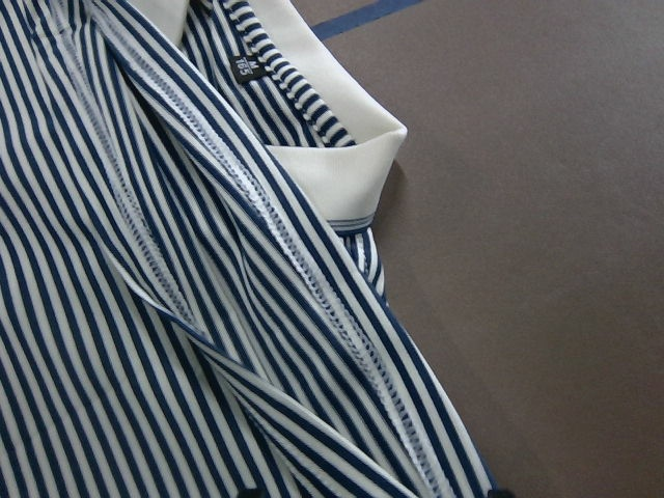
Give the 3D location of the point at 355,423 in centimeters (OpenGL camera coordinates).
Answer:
(0.8, -6.2, -16.8)

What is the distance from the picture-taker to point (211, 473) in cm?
16.4

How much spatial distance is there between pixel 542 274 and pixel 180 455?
152mm

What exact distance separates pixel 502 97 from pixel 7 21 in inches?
9.68

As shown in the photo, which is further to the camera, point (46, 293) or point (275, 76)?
point (275, 76)

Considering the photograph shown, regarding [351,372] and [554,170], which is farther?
[554,170]

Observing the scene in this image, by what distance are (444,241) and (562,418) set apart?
0.078 meters

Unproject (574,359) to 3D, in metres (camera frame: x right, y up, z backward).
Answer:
(0.090, -0.042, -0.180)

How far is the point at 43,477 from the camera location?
0.168 m

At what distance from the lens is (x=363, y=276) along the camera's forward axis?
0.580 ft

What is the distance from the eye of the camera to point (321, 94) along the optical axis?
20.7 cm

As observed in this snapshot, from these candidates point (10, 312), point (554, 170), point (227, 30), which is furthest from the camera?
point (227, 30)

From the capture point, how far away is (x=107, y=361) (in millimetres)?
179

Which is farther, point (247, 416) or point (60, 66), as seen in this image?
point (60, 66)

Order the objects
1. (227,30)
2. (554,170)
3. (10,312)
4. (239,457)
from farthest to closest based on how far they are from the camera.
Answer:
(227,30)
(554,170)
(10,312)
(239,457)

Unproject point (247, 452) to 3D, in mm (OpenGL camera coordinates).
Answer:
(-30, -71, -166)

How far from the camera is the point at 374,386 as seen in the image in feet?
0.553

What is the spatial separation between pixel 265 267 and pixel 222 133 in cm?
5.9

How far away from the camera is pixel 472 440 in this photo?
0.172 meters

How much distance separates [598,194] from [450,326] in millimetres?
86

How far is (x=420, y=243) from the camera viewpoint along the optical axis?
197mm

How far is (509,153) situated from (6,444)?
9.00 inches

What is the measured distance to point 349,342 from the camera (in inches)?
6.71
